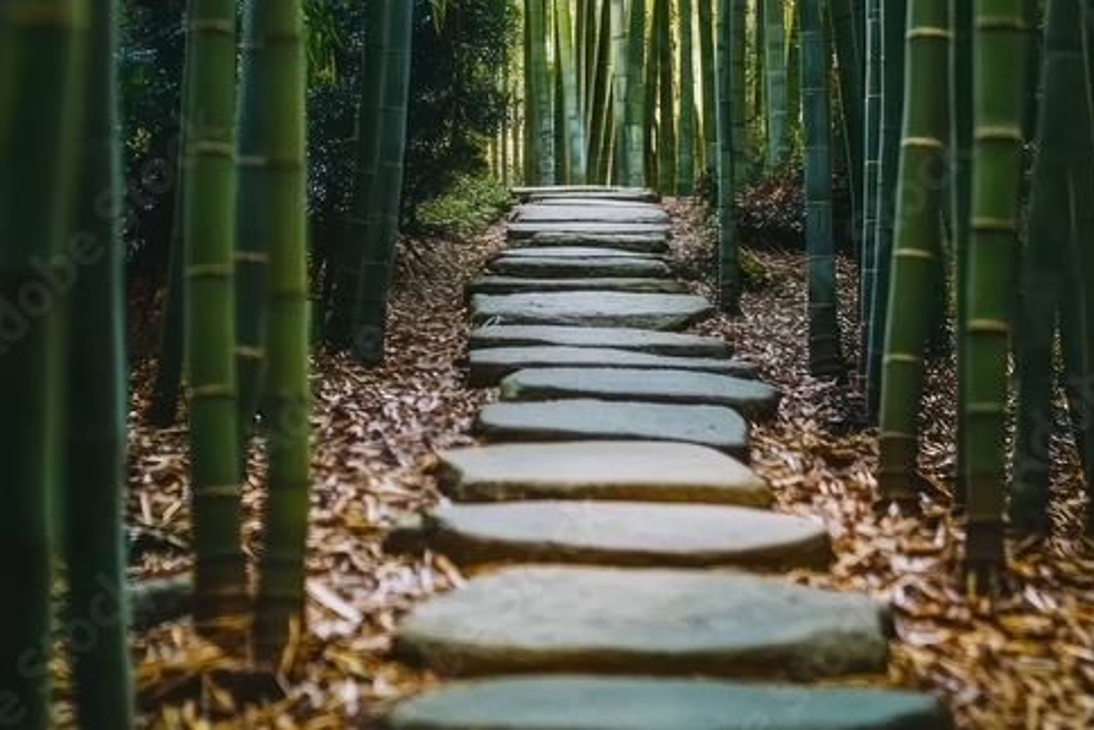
### what is distance of the flat grey stepping stone at 663,717 to the camera
A rough figure will do. Say it as you would aloud.
eight feet

### What's the as-the-crow-flies distance from the flat grey stepping stone at 663,717 to the point at 7,353? A rough figure will do. Say it as you would aloud.
four feet

### How far off is the green bamboo stalk at 1081,134 from whoever took this picture? A rough figure will do. Say it as you would aloud.
ten feet

### Give me the direct distance from the point at 441,543 to the green bamboo stalk at 1081,134. A rough figure will do. Say it as you would aloud.
four feet

